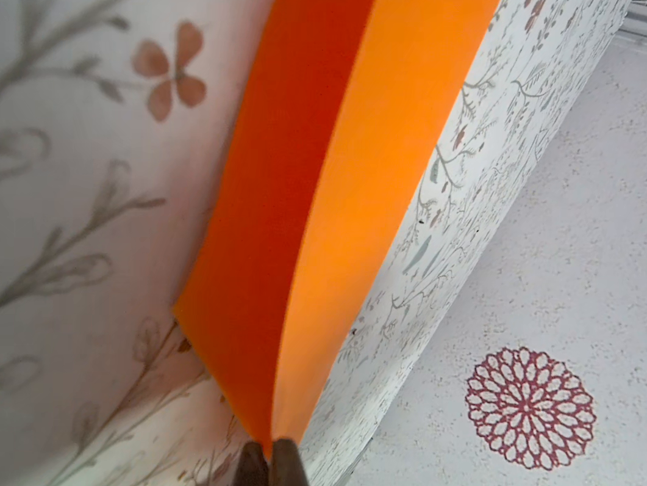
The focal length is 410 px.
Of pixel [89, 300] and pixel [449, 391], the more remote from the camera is pixel [449, 391].
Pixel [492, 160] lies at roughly 30.2 centimetres from the camera.
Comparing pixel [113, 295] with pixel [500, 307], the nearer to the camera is pixel [113, 295].
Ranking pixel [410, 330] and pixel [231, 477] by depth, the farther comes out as pixel [410, 330].
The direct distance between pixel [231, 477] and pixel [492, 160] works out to 25.0 centimetres.
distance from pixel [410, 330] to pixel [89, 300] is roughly 38.3 centimetres
